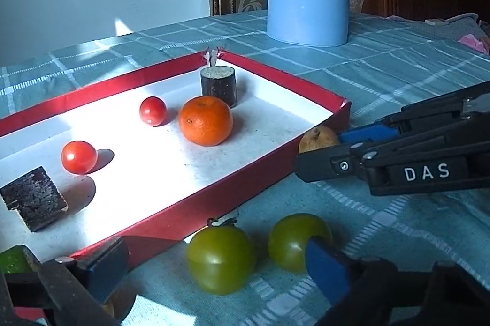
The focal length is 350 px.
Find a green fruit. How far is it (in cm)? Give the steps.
Position in the image: (291, 233)
Opposite edges: (276, 263), (318, 216)
Size in pixels = √((318 - 276)² + (263 - 216)²) = 63 px
Real size ≈ 3.1 cm
Depth = focal length × real size / size in pixels = 350 × 3.1 / 63 = 17.2 cm
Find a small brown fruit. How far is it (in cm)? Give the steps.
Position in the image: (320, 138)
Opposite edges: (300, 141), (336, 133)
Size in pixels = √((336 - 300)² + (141 - 133)²) = 37 px
Real size ≈ 2.4 cm
Depth = focal length × real size / size in pixels = 350 × 2.4 / 37 = 22.7 cm
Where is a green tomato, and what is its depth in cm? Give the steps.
Position in the image: (221, 254)
Opposite edges: (189, 265), (255, 253)
Size in pixels = √((255 - 189)² + (265 - 253)²) = 67 px
Real size ≈ 3.1 cm
Depth = focal length × real size / size in pixels = 350 × 3.1 / 67 = 16.2 cm
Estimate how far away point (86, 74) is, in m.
0.442
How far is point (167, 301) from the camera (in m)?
0.164
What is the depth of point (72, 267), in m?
0.102
